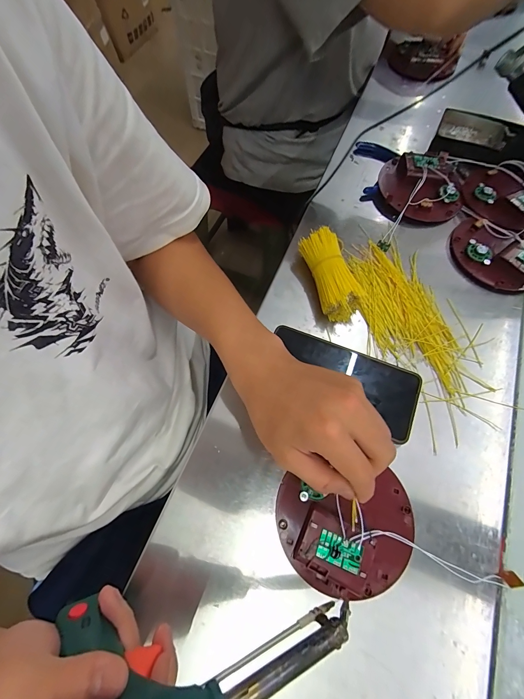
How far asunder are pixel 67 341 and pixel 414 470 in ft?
1.048

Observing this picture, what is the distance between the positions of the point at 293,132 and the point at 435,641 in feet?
2.500

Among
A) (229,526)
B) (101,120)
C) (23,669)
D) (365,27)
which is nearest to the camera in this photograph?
(23,669)

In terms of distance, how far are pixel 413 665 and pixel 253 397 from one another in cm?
25.0

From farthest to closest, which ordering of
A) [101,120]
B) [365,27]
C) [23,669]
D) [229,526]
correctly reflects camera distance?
[229,526] > [365,27] > [101,120] > [23,669]

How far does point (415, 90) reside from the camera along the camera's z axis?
22.81 inches

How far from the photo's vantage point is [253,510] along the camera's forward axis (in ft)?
2.251

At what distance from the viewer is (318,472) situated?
0.739 feet

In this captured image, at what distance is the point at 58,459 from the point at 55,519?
0.222ft

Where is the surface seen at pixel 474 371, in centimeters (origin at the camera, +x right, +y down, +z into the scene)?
(23.5, 2.6, 33.4)

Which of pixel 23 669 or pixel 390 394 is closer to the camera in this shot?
pixel 23 669

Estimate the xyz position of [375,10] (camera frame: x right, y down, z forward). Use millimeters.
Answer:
(114, -338, 307)

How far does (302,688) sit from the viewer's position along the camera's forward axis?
0.234 metres

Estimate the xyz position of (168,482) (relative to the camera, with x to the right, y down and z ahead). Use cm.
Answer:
(-11.9, 16.9, 38.1)

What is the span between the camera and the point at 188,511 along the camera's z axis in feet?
2.273

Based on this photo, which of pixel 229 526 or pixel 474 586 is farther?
pixel 229 526

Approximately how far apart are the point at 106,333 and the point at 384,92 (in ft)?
2.622

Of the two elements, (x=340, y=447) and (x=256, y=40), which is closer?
(x=340, y=447)

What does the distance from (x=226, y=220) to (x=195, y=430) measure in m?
1.192

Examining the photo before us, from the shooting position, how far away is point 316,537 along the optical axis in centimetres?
25.2

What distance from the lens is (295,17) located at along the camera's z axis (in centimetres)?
37.2

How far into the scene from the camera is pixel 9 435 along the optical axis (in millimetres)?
204

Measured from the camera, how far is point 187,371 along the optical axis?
0.410 m
